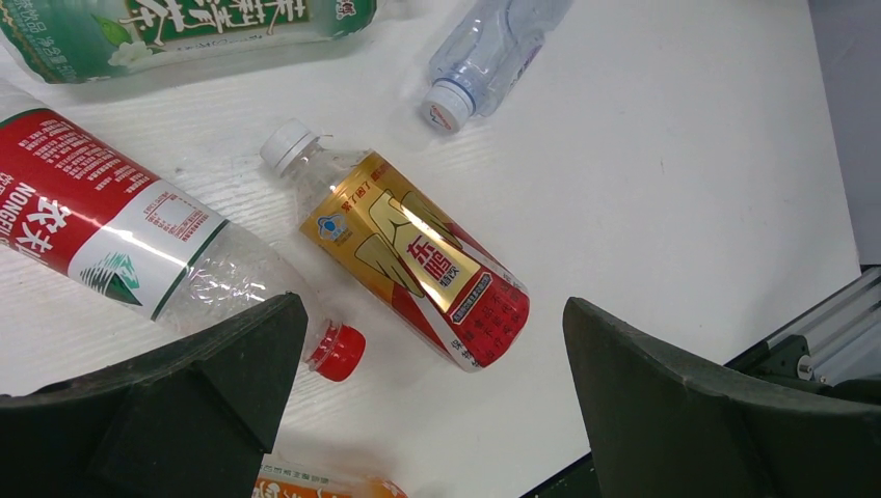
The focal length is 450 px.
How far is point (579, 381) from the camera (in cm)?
13.3
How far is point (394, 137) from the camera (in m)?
0.316
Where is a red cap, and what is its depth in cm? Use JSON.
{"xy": [344, 341], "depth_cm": 25.8}
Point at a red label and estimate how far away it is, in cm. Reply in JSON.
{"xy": [69, 181], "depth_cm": 19.0}
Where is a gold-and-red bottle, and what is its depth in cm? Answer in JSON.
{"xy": [368, 217], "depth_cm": 24.2}
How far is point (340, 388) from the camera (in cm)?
29.8
